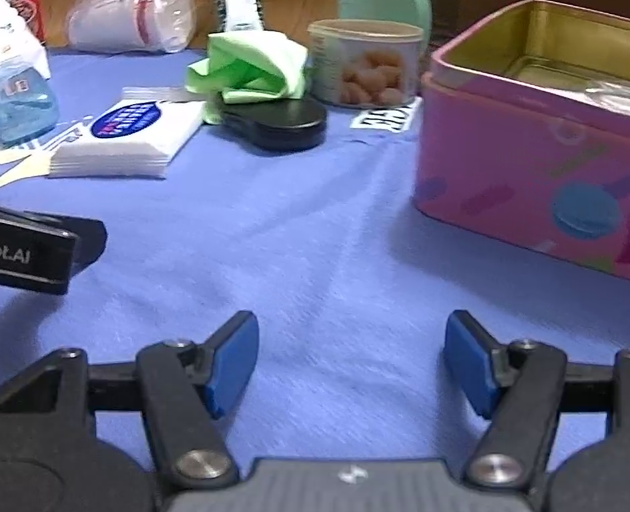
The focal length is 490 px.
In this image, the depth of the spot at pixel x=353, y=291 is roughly 181 millimeters.
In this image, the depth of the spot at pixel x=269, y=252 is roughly 200 millimeters.
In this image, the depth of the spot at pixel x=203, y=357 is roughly 100 millimeters.
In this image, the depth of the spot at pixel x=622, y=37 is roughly 354 millimeters.
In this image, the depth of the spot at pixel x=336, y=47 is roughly 316 millimeters.
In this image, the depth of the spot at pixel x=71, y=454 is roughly 58 millimeters.
